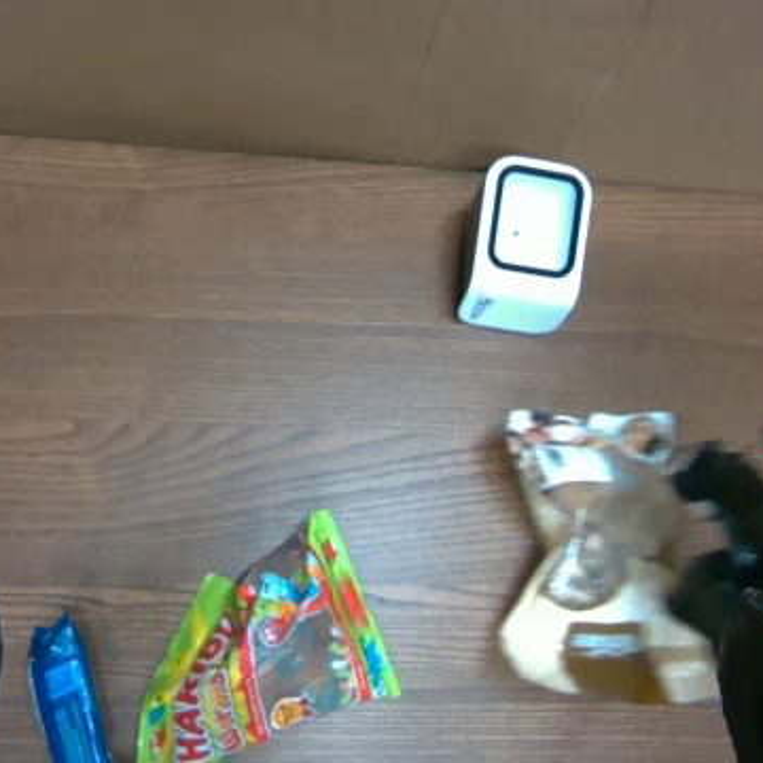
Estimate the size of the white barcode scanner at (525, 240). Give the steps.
Actual size ~ 13.8 cm
Edge pixels: (512, 329), (538, 159)
Apparent size = sqrt((538 - 512)**2 + (329 - 159)**2) = 172 px
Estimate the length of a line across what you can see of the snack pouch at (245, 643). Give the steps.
Actual size ~ 15.0 cm
Edge pixels: (155, 676), (363, 601)
Apparent size = sqrt((363 - 155)**2 + (676 - 601)**2) = 221 px
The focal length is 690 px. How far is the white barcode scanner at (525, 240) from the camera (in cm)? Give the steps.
Depth = focal length * actual size / apparent size = 690 * 13.8 / 172 = 55.4 cm
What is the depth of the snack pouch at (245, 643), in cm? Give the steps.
Depth = focal length * actual size / apparent size = 690 * 15.0 / 221 = 46.8 cm
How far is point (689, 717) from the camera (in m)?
0.09
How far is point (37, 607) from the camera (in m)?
0.48
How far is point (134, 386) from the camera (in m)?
0.54
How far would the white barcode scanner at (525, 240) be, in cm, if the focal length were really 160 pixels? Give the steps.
Depth = focal length * actual size / apparent size = 160 * 13.8 / 172 = 12.8 cm
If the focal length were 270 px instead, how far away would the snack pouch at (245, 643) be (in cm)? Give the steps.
Depth = focal length * actual size / apparent size = 270 * 15.0 / 221 = 18.3 cm
